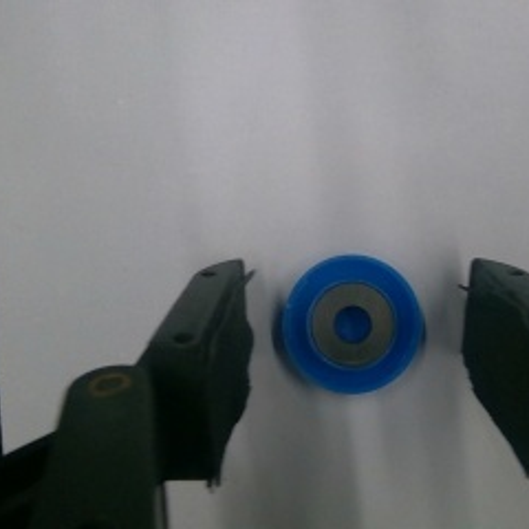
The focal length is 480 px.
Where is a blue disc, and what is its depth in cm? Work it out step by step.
Pixel: (351, 327)
Edges: (303, 276), (399, 373)
Size in the image = sqrt((399 - 303)^2 + (373 - 276)^2) = 136 px
Actual size ≈ 2.9 cm
Depth = focal length * actual size / size in the image = 480 * 2.9 / 136 = 10.2 cm
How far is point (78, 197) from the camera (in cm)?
11.0
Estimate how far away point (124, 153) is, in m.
0.110
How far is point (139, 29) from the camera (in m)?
0.110
